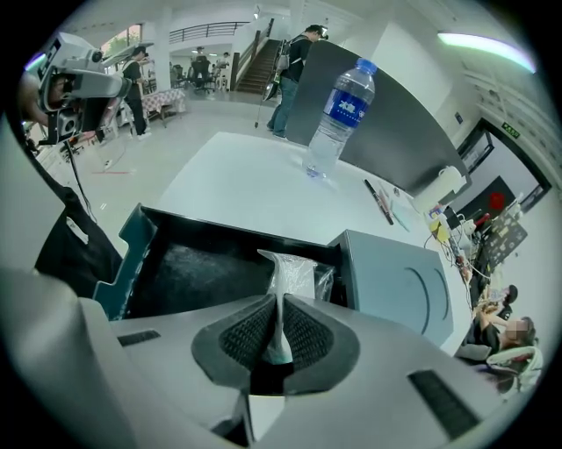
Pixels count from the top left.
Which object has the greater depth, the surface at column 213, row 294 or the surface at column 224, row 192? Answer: The surface at column 224, row 192
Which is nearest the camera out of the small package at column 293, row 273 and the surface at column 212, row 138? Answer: The small package at column 293, row 273
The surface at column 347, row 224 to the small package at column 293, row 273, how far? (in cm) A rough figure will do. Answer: Approx. 15 centimeters
